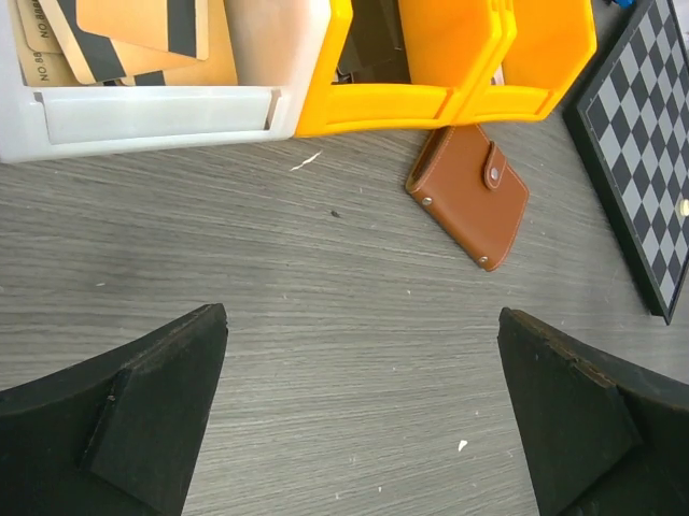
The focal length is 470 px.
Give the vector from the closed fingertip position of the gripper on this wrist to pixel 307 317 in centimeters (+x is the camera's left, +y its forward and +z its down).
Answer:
(2.6, 12.4, 1.6)

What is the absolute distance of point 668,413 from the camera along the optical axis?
0.063 m

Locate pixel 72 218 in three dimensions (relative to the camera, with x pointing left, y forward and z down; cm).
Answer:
(11.7, 20.6, -1.7)

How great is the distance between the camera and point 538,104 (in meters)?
0.353

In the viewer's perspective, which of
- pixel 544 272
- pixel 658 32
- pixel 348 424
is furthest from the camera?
pixel 658 32

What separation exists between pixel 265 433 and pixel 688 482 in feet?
0.739

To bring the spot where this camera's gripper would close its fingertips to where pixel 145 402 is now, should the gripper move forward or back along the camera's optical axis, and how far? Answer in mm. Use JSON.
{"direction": "back", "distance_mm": 51}

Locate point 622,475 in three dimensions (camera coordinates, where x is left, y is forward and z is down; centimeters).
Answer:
(-4.7, 7.5, 3.7)

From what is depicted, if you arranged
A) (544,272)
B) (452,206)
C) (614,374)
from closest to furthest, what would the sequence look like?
(614,374), (452,206), (544,272)

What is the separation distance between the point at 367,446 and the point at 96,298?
18.3cm

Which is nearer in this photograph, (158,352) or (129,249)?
(158,352)

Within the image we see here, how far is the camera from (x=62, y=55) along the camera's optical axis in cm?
19.5

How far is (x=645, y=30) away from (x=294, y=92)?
524mm

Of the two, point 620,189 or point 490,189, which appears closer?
point 490,189

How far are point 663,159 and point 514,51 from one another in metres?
0.313

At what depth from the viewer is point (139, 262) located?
0.221m

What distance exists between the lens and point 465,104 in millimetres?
294

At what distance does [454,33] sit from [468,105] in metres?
0.044

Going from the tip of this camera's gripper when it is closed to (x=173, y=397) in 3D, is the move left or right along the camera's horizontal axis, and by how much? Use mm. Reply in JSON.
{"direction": "left", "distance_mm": 45}

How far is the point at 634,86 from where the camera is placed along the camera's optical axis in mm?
501

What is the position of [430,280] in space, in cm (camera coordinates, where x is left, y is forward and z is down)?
(-6.2, 33.3, 1.6)

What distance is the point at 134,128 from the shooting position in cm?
18.6

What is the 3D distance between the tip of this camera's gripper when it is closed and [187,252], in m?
0.120

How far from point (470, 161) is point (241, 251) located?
0.181m

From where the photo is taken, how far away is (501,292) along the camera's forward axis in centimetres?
38.3

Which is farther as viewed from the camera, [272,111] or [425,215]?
[425,215]

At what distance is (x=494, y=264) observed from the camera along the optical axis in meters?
0.356
